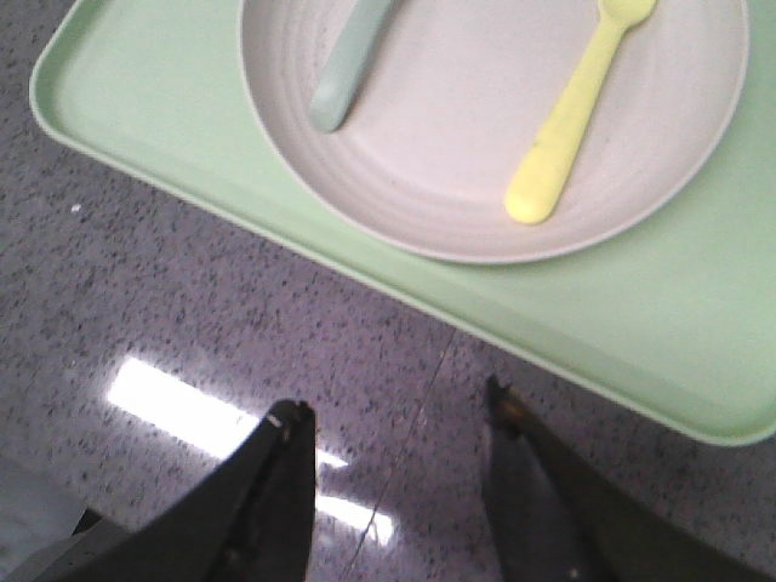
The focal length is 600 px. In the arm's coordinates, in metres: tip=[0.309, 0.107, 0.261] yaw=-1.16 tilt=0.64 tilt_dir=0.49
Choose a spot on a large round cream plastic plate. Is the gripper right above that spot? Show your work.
Large round cream plastic plate: pixel (467, 78)
Spot straight below the gripper: (419, 445)
Error right in the picture ≈ 0.029 m
Error up in the picture ≈ 0.172 m
Picture right, in the arm's axes = (cos(yaw), sin(yaw)) = (cos(-1.16), sin(-1.16)) = (0.399, -0.917)
Picture up, in the arm's axes = (-sin(yaw), cos(yaw)) = (0.917, 0.399)
Move = error right × picture right + error up × picture up = 0.029 × (0.399, -0.917) + 0.172 × (0.917, 0.399) = (0.169, 0.042) m
Target = tip + move = (0.309, 0.107) + (0.169, 0.042) = (0.478, 0.149) m
Distance to move = √(0.169² + 0.042²) = 0.174 m
Lined up (within 0.02 m)? 0.174 ≥ 0.02, so no
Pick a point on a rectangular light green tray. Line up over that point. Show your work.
Rectangular light green tray: pixel (656, 318)
Spot straight below the gripper: (419, 445)
Error right in the picture ≈ 0.104 m
Error up in the picture ≈ 0.052 m
Picture right, in the arm's axes = (cos(yaw), sin(yaw)) = (cos(-1.16), sin(-1.16)) = (0.399, -0.917)
Picture up, in the arm's axes = (-sin(yaw), cos(yaw)) = (0.917, 0.399)
Move = error right × picture right + error up × picture up = 0.104 × (0.399, -0.917) + 0.052 × (0.917, 0.399) = (0.089, -0.075) m
Target = tip + move = (0.309, 0.107) + (0.089, -0.075) = (0.398, 0.032) m
Distance to move = √(0.089² + (-0.075)²) = 0.116 m
Lined up to begin with (within 0.02 m)? 0.116 ≥ 0.02, so no
